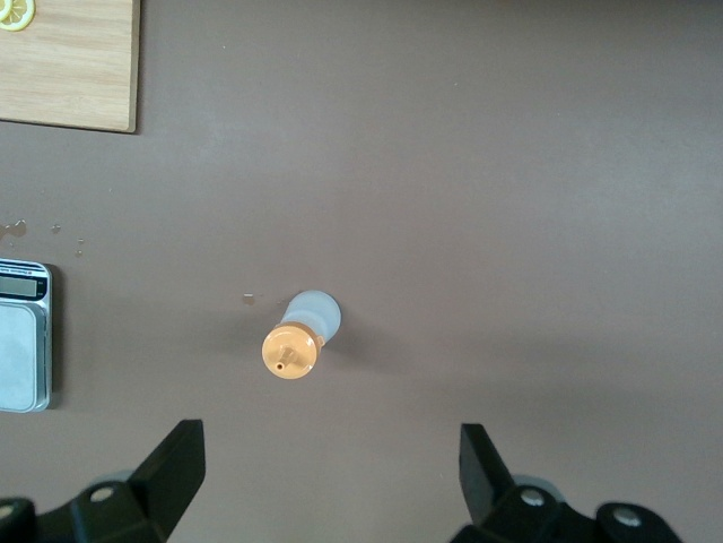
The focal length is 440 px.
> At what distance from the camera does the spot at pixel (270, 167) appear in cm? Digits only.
55.2
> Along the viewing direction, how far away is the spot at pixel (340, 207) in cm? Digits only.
55.6
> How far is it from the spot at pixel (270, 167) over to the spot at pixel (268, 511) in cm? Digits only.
47.6
